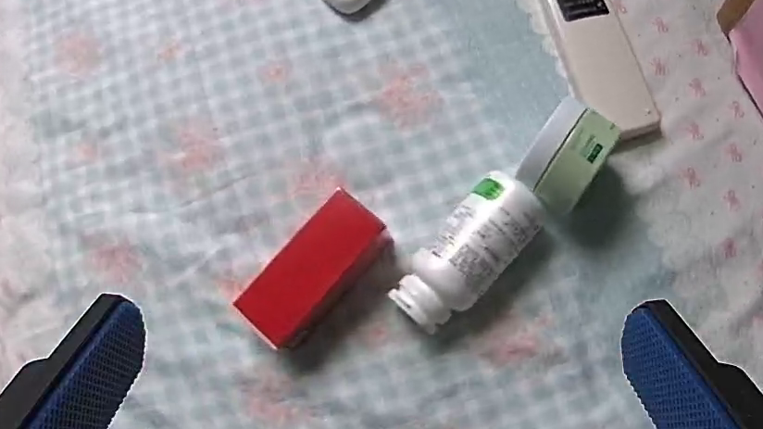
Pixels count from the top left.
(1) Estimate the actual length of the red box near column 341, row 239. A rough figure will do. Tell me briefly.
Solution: About 103 millimetres, I think.
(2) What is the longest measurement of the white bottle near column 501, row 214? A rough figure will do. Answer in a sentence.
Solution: I'd put the white bottle near column 501, row 214 at 106 millimetres.
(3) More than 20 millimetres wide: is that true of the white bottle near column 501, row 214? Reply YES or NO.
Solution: YES
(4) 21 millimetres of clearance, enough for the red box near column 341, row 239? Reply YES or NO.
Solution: NO
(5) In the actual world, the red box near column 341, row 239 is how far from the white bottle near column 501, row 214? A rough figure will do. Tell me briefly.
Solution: 99 millimetres
